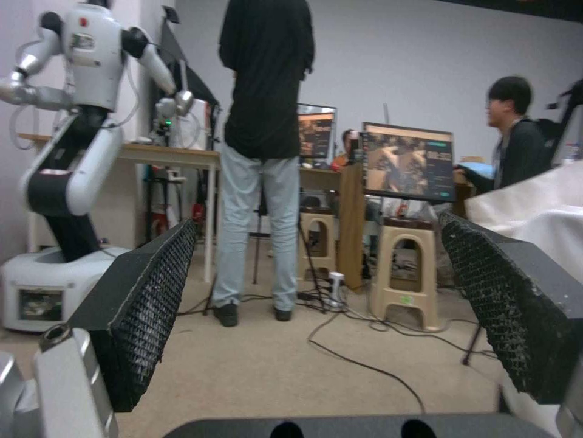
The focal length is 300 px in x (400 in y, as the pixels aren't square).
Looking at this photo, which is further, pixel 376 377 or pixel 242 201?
pixel 242 201

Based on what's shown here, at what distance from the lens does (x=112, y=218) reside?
8.390ft

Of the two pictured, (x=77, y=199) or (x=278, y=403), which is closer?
(x=278, y=403)

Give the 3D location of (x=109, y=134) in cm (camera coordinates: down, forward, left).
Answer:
(-30.3, 140.9, 87.8)

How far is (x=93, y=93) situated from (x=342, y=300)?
1.581 meters

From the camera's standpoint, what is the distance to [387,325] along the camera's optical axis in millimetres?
1519

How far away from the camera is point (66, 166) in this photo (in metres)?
1.341

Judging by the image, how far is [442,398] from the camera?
3.186 feet

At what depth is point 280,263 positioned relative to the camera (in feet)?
5.039

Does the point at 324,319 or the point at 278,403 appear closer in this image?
the point at 278,403

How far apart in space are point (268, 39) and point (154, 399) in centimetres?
115.3

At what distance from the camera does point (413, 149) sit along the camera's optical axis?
1.774 m

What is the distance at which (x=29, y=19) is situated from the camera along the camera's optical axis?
7.714 ft

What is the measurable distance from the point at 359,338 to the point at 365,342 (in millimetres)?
43

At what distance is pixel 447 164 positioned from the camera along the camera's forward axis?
1770 mm

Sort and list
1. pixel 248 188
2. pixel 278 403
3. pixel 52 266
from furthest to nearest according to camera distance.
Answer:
pixel 248 188 > pixel 52 266 > pixel 278 403

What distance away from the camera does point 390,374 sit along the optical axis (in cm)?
108.1

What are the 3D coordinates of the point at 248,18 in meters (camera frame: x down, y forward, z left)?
(-0.680, 1.332, 0.199)

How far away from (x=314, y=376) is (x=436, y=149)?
1322 millimetres

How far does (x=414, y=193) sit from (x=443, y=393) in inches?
35.66

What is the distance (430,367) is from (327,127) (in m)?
1.884

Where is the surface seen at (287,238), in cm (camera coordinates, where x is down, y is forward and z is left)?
(7.3, 151.2, 2.3)

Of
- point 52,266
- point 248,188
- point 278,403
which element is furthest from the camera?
point 248,188
